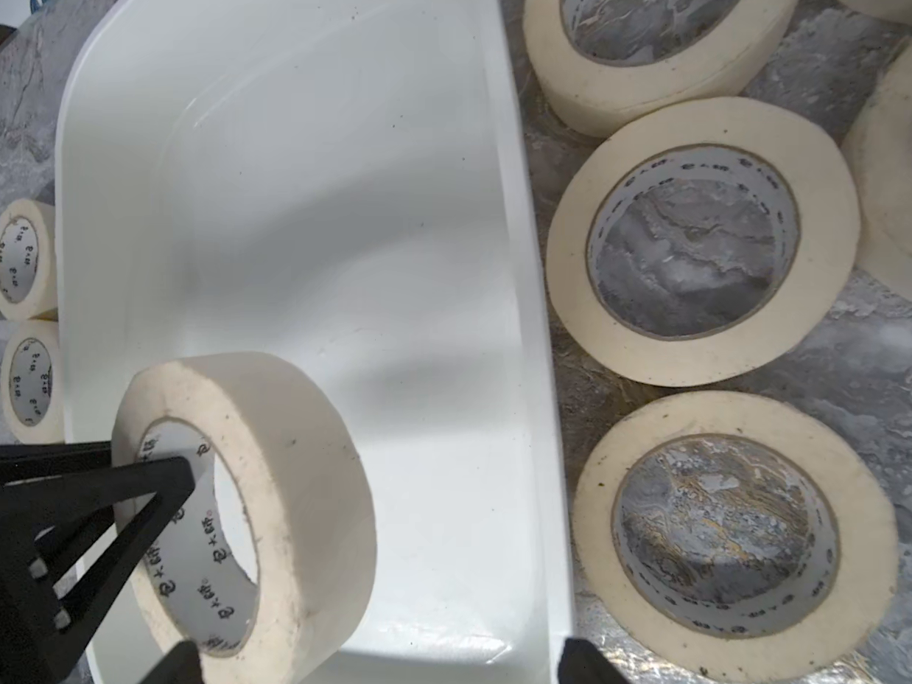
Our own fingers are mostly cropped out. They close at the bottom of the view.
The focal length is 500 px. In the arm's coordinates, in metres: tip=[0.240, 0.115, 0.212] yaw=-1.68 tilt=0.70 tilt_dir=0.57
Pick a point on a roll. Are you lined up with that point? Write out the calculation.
Roll: at (234, 409)
Going straight down, the gripper lands at: (561, 509)
Error right in the picture ≈ -0.064 m
Error up in the picture ≈ 0.048 m
Picture right, in the arm's axes = (cos(yaw), sin(yaw)) = (cos(-1.68), sin(-1.68)) = (-0.109, -0.994)
Picture up, in the arm's axes = (-sin(yaw), cos(yaw)) = (0.994, -0.109)
Move = error right * picture right + error up * picture up = -0.064 * (-0.109, -0.994) + 0.048 * (0.994, -0.109) = (0.055, 0.058) m
New position = tip + move = (0.240, 0.115) + (0.055, 0.058) = (0.295, 0.173) m
Distance to move = sqrt(0.055^2 + 0.058^2) = 0.080 m
Lined up (within 0.02 m)? 0.080 >= 0.02, so no
